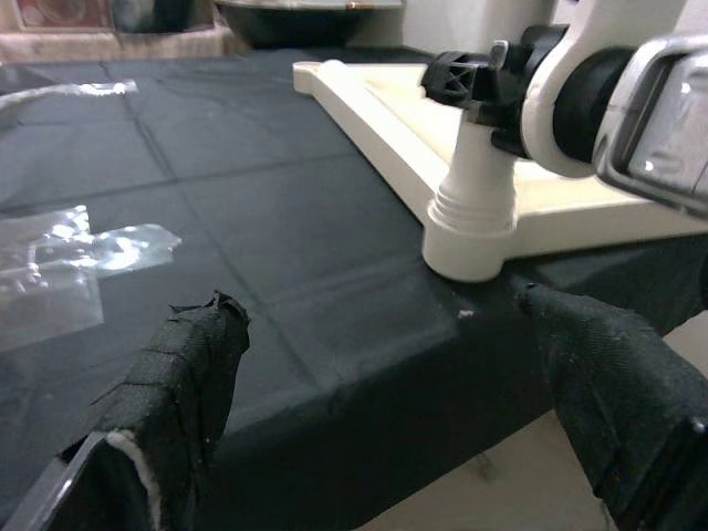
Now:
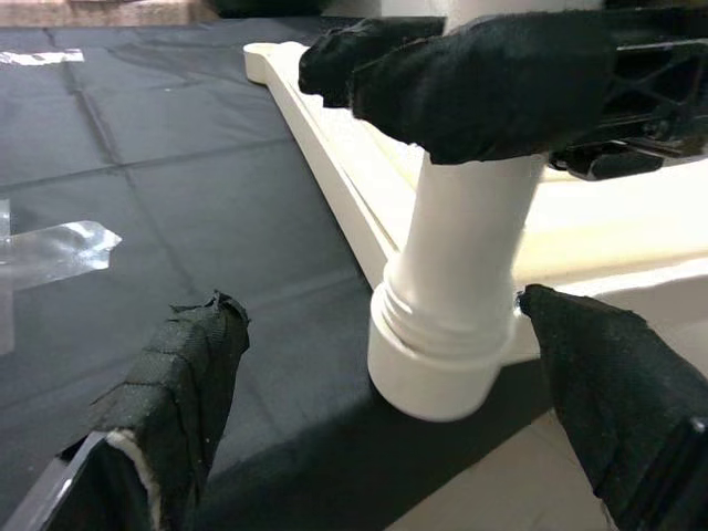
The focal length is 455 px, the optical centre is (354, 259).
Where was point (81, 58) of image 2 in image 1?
[135, 87]
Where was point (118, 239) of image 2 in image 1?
[179, 239]
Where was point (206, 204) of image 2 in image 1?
[250, 210]
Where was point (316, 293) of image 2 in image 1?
[348, 283]
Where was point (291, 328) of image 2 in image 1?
[327, 310]
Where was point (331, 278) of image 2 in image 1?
[360, 271]
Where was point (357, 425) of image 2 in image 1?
[384, 386]
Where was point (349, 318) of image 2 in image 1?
[375, 303]
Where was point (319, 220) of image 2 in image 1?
[348, 225]
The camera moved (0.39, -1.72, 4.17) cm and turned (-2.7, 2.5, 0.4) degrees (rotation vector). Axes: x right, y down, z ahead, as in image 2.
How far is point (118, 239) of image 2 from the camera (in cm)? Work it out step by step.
In image 1: (179, 239)
Lens distortion: small
With the camera's turn undone = (179, 239) rotated by (2.7, -2.5, -0.4) degrees = (155, 218)
Shift in x = 155 - 118 = 37 px
Pixels from centre = 155 - 354 = -199 px
Depth = (focal length · move right - pixels from centre · move ahead) / shift = (455 · 0.39 - (-199) · 4.17) / 37 = (177.45 - (-829.83)) / 37 = 1007.28 / 37 = 27.2 cm
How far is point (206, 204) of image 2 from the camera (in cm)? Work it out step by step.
In image 1: (250, 210)
Lens distortion: small
With the camera's turn undone = (250, 210) rotated by (2.7, -2.5, -0.4) degrees = (228, 188)
Shift in x = 228 - 206 = 22 px
Pixels from centre = 228 - 354 = -126 px
Depth = (focal length · move right - pixels from centre · move ahead) / shift = (455 · 0.39 - (-126) · 4.17) / 22 = (177.45 - (-525.42)) / 22 = 702.87 / 22 = 31.9 cm
